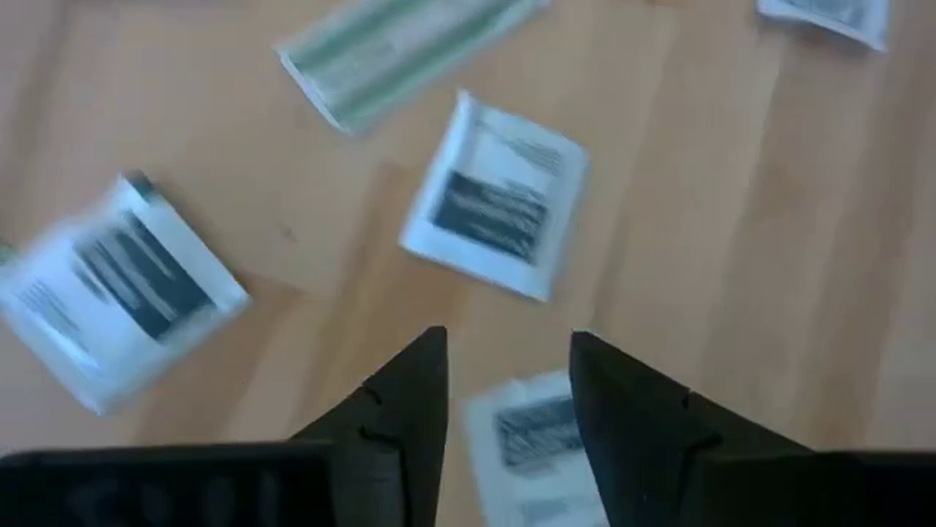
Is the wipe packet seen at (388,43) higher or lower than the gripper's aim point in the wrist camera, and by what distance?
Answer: up: 7 centimeters
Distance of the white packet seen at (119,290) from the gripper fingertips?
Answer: about 12 centimeters
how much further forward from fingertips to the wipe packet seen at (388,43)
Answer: about 8 centimeters
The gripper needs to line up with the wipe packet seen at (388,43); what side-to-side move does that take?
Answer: left: 4 centimeters
